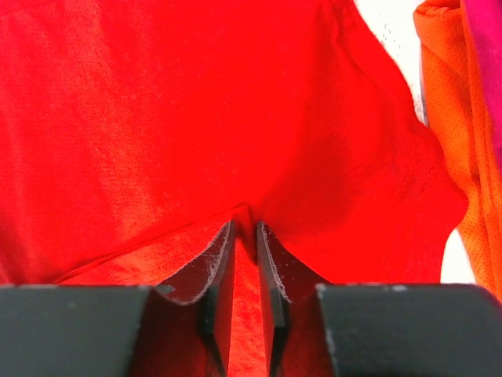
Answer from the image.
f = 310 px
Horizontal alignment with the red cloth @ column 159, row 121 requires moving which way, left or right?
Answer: Left
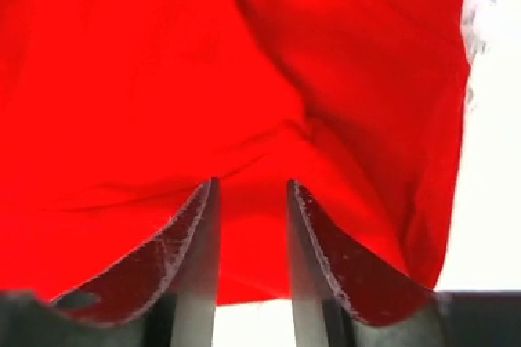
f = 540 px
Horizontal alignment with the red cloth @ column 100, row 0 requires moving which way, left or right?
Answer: Left
